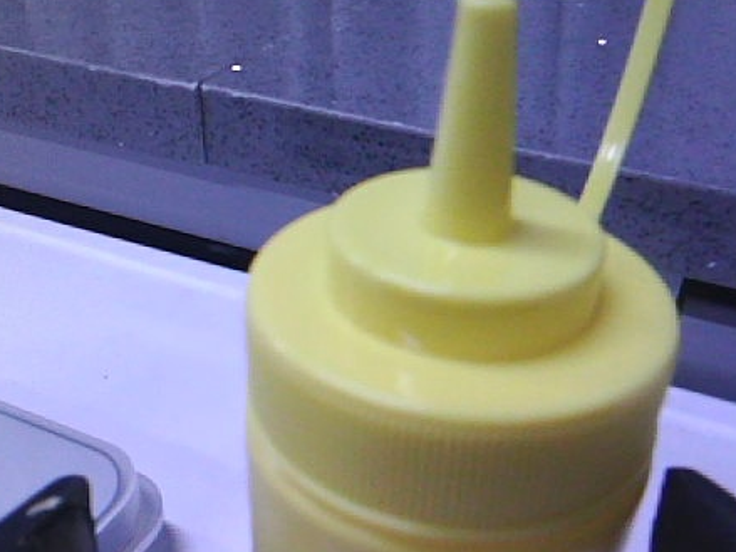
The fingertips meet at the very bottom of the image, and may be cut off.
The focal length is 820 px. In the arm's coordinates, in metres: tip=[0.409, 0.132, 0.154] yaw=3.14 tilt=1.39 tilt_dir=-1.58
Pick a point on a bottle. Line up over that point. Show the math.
Bottle: pixel (465, 348)
Where the gripper would land: (396, 534)
Offset right in the image ≈ 0.007 m
Offset up in the image ≈ -0.004 m
Image right, in the arm's axes = (cos(yaw), sin(yaw)) = (cos(3.14), sin(3.14)) = (-1.000, 0.002)
Image up, in the arm's axes = (-sin(yaw), cos(yaw)) = (-0.002, -1.000)
Move = offset right × image right + offset up × image up = 0.007 × (-1.000, 0.002) + (-0.004) × (-0.002, -1.000) = (-0.007, 0.004) m
Target = tip + move = (0.409, 0.132) + (-0.007, 0.004) = (0.402, 0.136) m
Length of the move = √((-0.007)² + 0.004²) = 0.008 m
Already lined up (within 0.02 m)? 0.008 < 0.02, so yes
